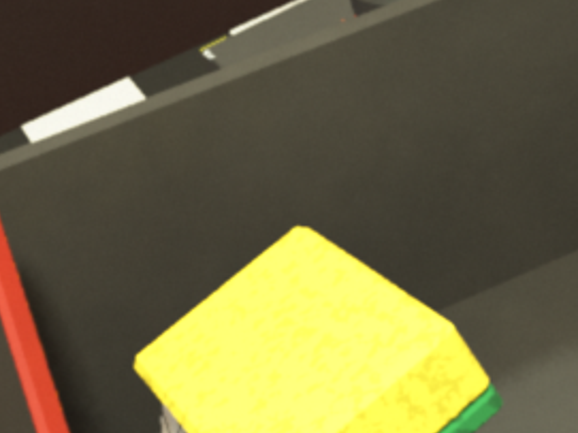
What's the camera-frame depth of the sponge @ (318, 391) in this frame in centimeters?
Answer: Estimated at 32.4 centimeters.
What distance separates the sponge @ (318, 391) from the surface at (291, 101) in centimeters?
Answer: It comes to 15.0 centimeters.
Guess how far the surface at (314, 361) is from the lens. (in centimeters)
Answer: 33.5 centimeters.
